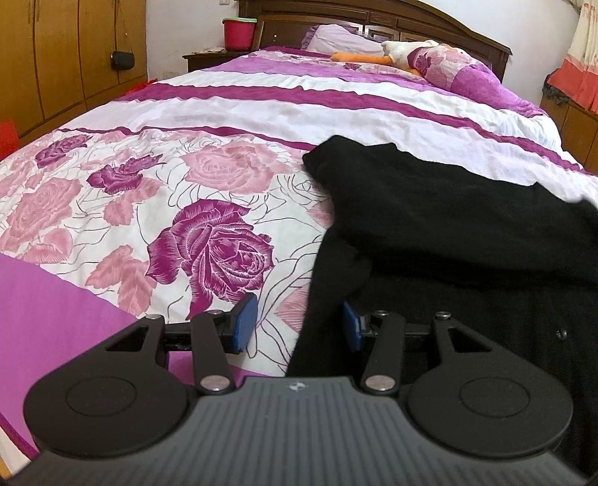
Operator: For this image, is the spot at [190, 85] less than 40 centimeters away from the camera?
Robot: no
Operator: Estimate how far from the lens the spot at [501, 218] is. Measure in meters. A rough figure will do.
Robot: 0.21 meters
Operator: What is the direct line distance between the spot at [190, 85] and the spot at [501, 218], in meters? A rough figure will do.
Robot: 0.82 meters
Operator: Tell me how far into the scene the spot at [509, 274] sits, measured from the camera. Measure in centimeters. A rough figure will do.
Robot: 16 centimeters
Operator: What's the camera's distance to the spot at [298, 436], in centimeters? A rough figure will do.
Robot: 4 centimeters
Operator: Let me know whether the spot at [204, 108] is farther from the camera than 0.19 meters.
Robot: yes
